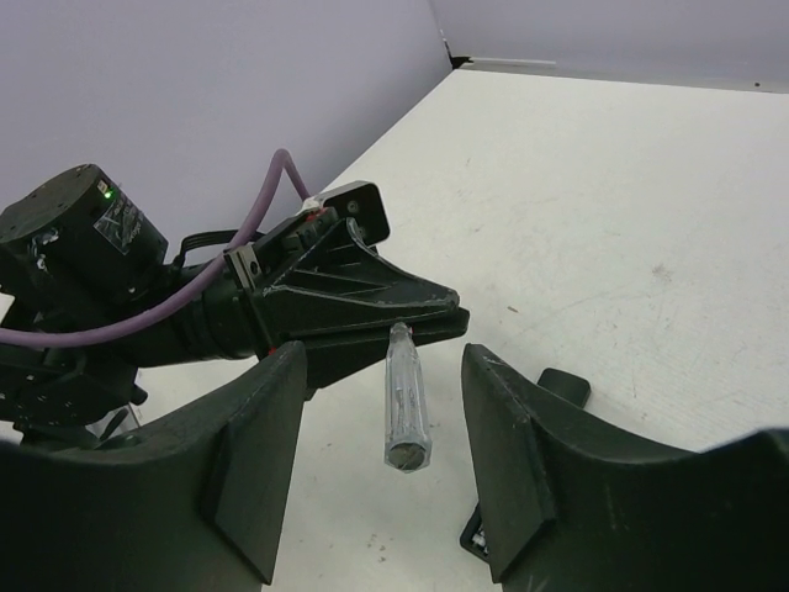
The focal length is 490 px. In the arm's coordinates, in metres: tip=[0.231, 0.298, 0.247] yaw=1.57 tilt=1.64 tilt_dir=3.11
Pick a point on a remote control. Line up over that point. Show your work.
Remote control: at (566, 387)
Where the gripper would land: (398, 377)
Offset right in the picture ≈ 0.046 m
Offset up in the picture ≈ 0.116 m (measured parallel to the ground, though from here the point appears below the landing spot)
Picture right, in the arm's axes = (cos(yaw), sin(yaw)) = (cos(1.57), sin(1.57)) = (0.001, 1.000)
Picture up, in the arm's axes = (-sin(yaw), cos(yaw)) = (-1.000, 0.001)
Move = offset right * picture right + offset up * picture up = 0.046 * (0.001, 1.000) + 0.116 * (-1.000, 0.001) = (-0.116, 0.046) m
Goal = tip + move = (0.231, 0.298) + (-0.116, 0.046) = (0.115, 0.344) m
Distance to move = sqrt((-0.116)^2 + 0.046^2) = 0.125 m
Lined up already (within 0.02 m)? 0.125 >= 0.02, so no
